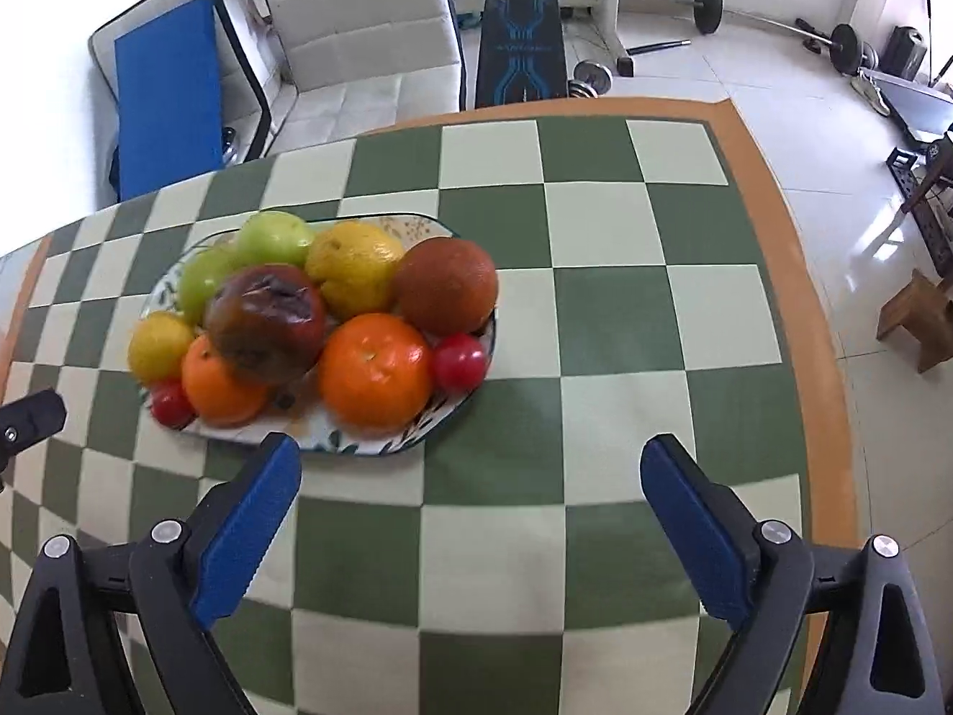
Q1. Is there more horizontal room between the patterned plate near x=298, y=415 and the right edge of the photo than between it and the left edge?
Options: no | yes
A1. yes

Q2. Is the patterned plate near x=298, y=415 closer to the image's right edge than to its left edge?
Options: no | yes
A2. no

